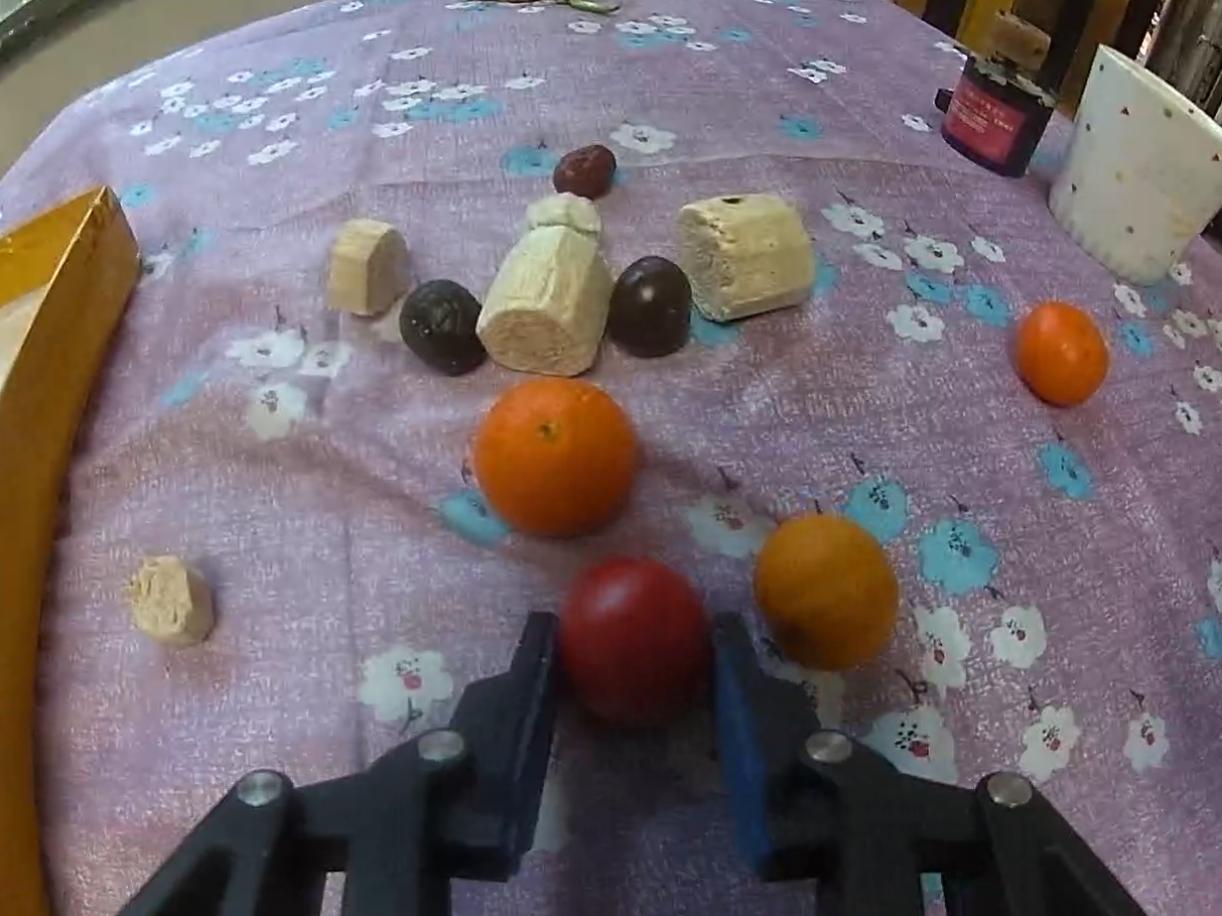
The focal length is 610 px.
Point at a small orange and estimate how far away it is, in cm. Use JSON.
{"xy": [554, 458], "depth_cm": 12.1}
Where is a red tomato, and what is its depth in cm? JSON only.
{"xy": [631, 623], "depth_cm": 10.4}
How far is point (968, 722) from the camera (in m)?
0.119
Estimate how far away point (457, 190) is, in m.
0.208
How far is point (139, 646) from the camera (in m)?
0.114
